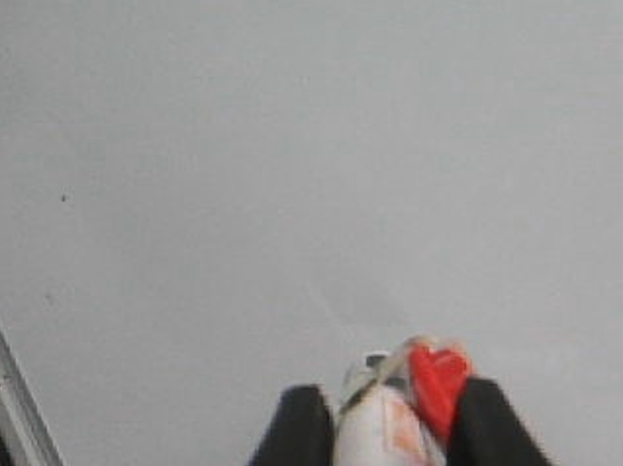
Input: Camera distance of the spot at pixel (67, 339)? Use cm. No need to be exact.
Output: Close to 35 centimetres.
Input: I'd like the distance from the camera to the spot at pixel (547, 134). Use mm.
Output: I'd say 215 millimetres.
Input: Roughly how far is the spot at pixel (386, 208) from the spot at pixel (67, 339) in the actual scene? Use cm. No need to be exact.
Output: It comes to 15 centimetres.
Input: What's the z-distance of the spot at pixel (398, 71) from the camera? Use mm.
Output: It's 249 millimetres away.
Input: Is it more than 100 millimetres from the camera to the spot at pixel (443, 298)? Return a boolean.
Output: true
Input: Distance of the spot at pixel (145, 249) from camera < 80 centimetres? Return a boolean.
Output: true
